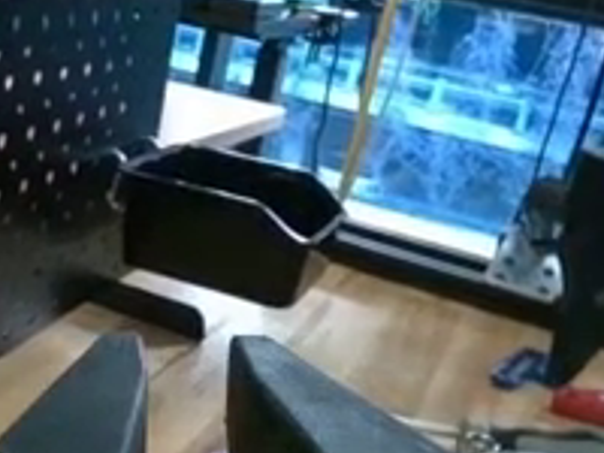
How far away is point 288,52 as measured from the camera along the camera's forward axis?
2.371 metres

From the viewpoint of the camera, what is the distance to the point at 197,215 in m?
0.525

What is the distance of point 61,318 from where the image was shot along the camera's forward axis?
0.564 meters

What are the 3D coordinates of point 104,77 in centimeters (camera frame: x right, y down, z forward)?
(-10.6, -8.0, 51.2)

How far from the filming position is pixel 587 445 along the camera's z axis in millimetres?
541

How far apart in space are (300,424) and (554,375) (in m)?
0.509

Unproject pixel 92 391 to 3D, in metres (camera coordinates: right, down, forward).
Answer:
(-0.019, 0.015, 0.086)

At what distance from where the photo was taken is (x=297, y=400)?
0.288 ft

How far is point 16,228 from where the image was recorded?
464 mm

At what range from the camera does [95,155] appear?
0.528 m

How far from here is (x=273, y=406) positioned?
87 mm

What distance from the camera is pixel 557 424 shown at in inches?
24.11

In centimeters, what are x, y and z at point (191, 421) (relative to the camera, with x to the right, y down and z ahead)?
(-5.8, 9.9, 49.9)

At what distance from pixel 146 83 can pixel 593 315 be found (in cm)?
27.0
